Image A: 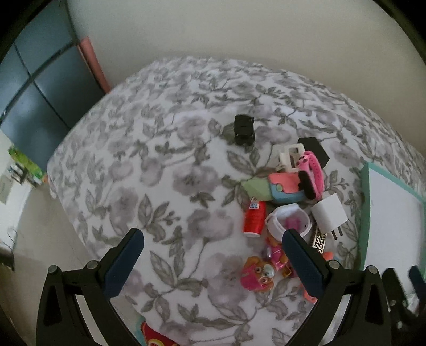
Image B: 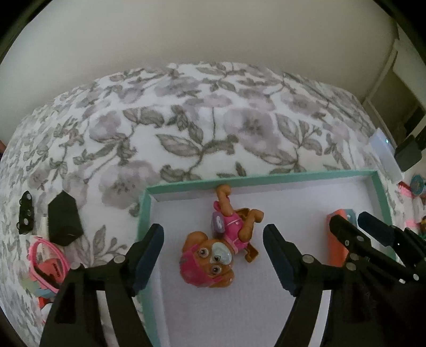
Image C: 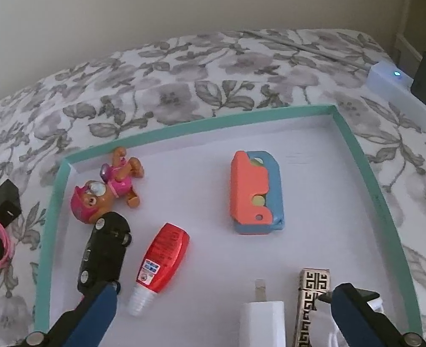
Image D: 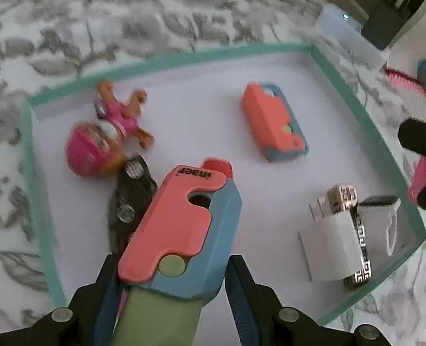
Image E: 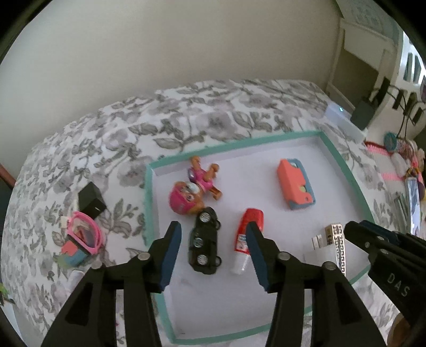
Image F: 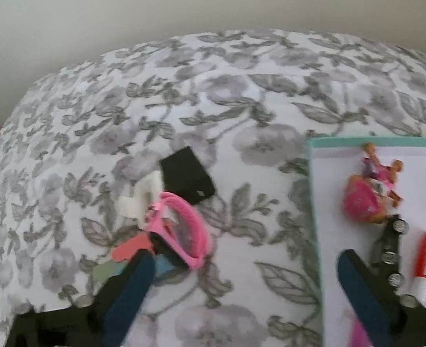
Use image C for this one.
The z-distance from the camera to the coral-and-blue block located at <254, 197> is 196 millimeters.
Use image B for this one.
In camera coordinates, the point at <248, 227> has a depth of 117 millimeters.
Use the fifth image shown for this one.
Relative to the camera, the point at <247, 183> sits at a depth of 220 millimeters.
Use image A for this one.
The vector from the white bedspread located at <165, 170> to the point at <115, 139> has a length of 185 millimeters.
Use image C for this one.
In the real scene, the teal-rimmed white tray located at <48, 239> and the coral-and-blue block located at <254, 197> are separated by 191 millimeters, point to point.
